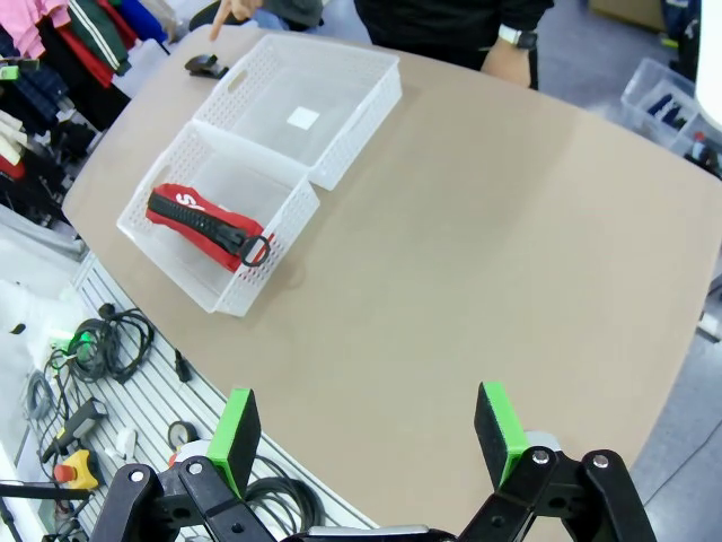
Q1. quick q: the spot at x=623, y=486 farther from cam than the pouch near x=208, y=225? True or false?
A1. False

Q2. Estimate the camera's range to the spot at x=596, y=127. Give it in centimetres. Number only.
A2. 47.4

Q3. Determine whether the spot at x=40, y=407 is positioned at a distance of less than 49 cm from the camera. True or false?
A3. False

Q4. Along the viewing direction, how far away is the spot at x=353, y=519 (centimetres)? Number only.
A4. 53.6

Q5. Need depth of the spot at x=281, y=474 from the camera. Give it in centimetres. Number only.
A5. 59.2

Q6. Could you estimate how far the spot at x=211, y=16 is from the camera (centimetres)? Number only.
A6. 182.5

